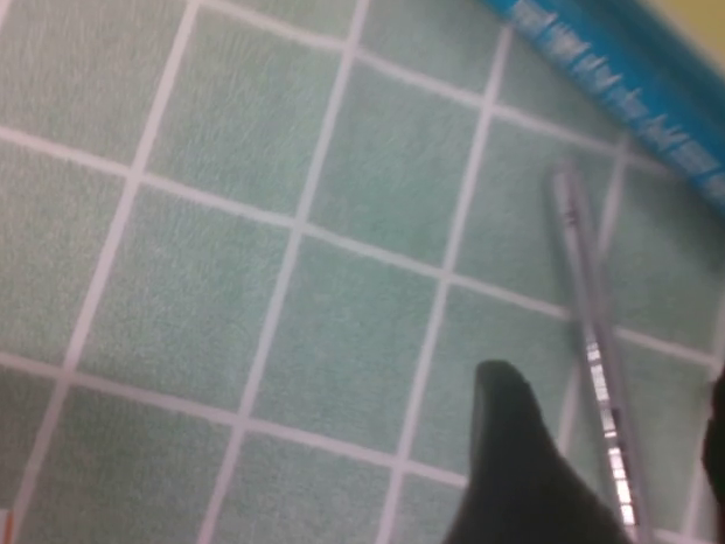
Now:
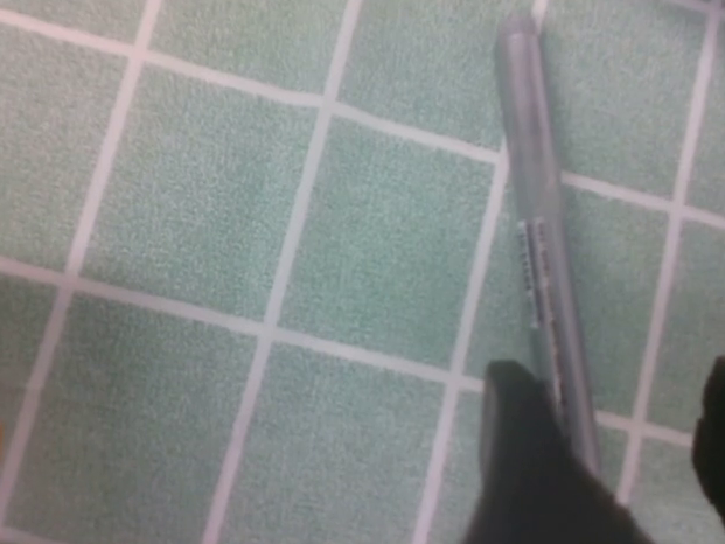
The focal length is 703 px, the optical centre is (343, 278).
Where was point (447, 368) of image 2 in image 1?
[394, 454]
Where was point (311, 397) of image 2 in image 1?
[276, 480]
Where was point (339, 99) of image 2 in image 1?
[309, 221]
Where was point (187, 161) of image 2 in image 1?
[176, 270]
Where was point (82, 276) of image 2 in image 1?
[78, 370]
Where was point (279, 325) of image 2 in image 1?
[252, 415]
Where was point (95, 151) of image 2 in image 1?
[94, 259]
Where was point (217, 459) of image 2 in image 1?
[193, 536]
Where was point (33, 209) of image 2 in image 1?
[36, 310]
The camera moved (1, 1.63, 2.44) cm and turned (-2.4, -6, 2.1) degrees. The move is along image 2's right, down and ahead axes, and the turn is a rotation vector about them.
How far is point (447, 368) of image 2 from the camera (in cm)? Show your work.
In image 1: (394, 454)
Lens distortion: small
Without the rotation = (394, 454) rotated by (2.4, 6, -2.1) degrees = (474, 422)
Shift in y = 422 - 368 = 54 px
Pixels from centre = 422 - 278 = 144 px
Depth = (focal length * move down - pixels from centre * move ahead) / shift = (703 * 1.63 - 144 * 2.44) / 54 = (1145.89 - 351.36) / 54 = 794.53 / 54 = 14.7 cm
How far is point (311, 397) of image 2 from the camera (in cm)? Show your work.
In image 1: (276, 480)
Lens distortion: small
Without the rotation = (276, 480) rotated by (2.4, 6, -2.1) degrees = (357, 449)
Shift in y = 449 - 397 = 52 px
Pixels from centre = 449 - 278 = 171 px
Depth = (focal length * move down - pixels from centre * move ahead) / shift = (703 * 1.63 - 171 * 2.44) / 52 = (1145.89 - 417.24) / 52 = 728.65 / 52 = 14.0 cm
